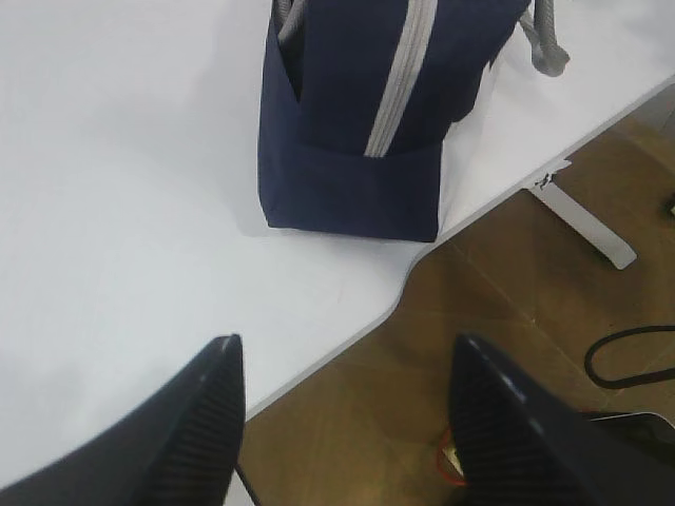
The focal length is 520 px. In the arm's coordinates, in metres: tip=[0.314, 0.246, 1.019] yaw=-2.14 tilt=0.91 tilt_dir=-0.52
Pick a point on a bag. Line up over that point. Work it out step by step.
Bag: at (369, 79)
Where the gripper would land: (368, 490)
Offset right in the picture ≈ 0.008 m
Offset up in the picture ≈ 0.195 m
Picture right, in the arm's axes = (cos(yaw), sin(yaw)) = (cos(-2.14), sin(-2.14)) = (-0.539, -0.842)
Picture up, in the arm's axes = (-sin(yaw), cos(yaw)) = (0.842, -0.539)
Move = offset right · picture right + offset up · picture up = 0.008 · (-0.539, -0.842) + 0.195 · (0.842, -0.539) = (0.160, -0.112) m
New position = tip + move = (0.314, 0.246) + (0.160, -0.112) = (0.474, 0.134) m
Length of the move = √(0.160² + (-0.112)²) = 0.195 m
Lined up before the move (within 0.02 m)? 0.195 ≥ 0.02, so no
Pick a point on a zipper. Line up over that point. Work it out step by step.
Zipper: at (413, 42)
Where the gripper would land: (368, 490)
Offset right in the picture ≈ 0.033 m
Offset up in the picture ≈ 0.203 m
Picture right, in the arm's axes = (cos(yaw), sin(yaw)) = (cos(-2.14), sin(-2.14)) = (-0.539, -0.842)
Picture up, in the arm's axes = (-sin(yaw), cos(yaw)) = (0.842, -0.539)
Move = offset right · picture right + offset up · picture up = 0.033 · (-0.539, -0.842) + 0.203 · (0.842, -0.539) = (0.153, -0.137) m
New position = tip + move = (0.314, 0.246) + (0.153, -0.137) = (0.467, 0.109) m
Length of the move = √(0.153² + (-0.137)²) = 0.205 m
Lined up before the move (within 0.02 m)? 0.205 ≥ 0.02, so no
